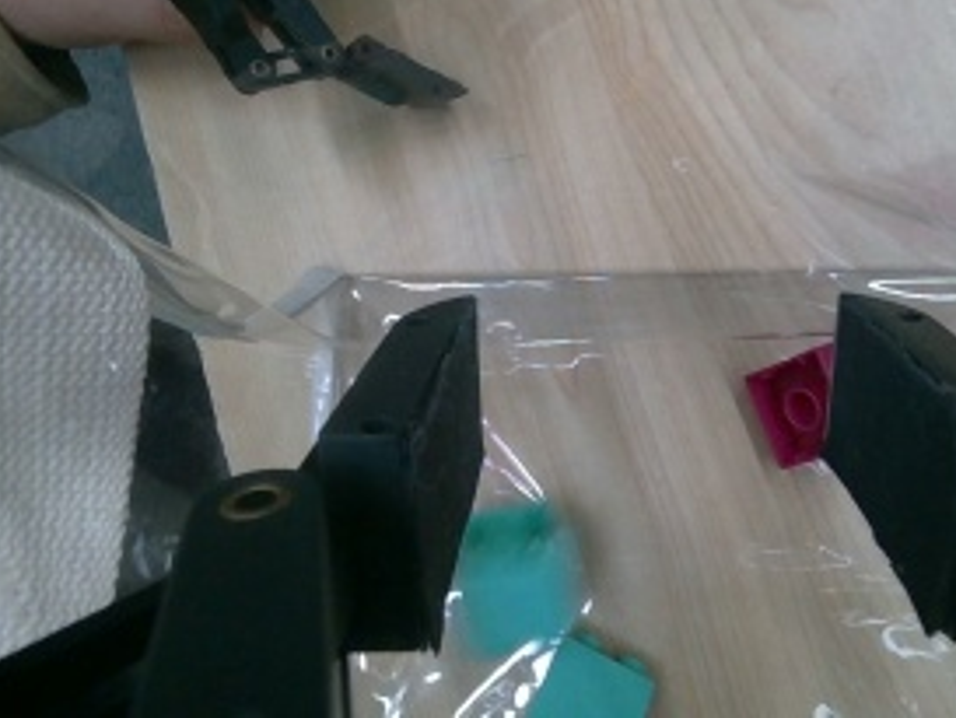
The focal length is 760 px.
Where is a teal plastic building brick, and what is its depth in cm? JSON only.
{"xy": [597, 674], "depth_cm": 23.0}
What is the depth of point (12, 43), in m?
0.265
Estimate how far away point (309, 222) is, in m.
0.279
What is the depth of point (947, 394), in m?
0.079
